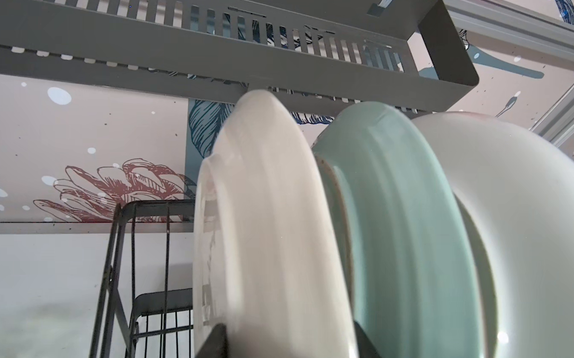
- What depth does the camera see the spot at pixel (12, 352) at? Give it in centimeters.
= 33.8
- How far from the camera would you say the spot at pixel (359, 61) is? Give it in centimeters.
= 30.9
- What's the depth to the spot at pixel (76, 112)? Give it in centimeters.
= 37.2
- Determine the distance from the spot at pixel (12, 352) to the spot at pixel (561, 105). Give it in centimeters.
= 89.4
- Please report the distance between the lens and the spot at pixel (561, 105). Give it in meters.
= 0.520
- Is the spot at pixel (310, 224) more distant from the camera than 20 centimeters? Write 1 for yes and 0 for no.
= 0
